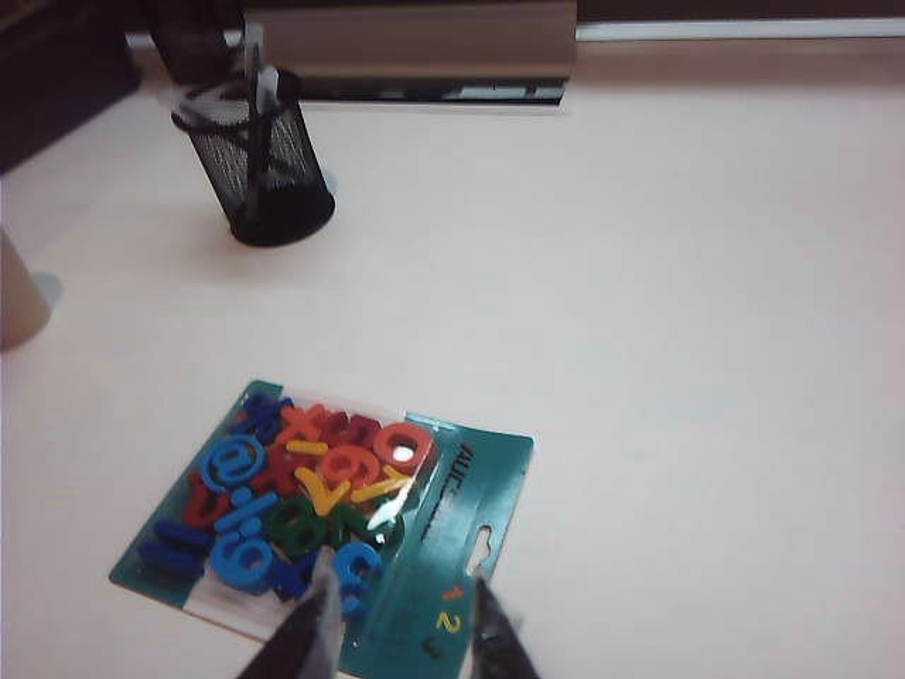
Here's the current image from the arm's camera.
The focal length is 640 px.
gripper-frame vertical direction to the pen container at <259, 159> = down
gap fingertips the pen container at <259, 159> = 40 centimetres
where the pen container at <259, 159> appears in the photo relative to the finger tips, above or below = above
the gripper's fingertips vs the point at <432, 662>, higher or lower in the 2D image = higher
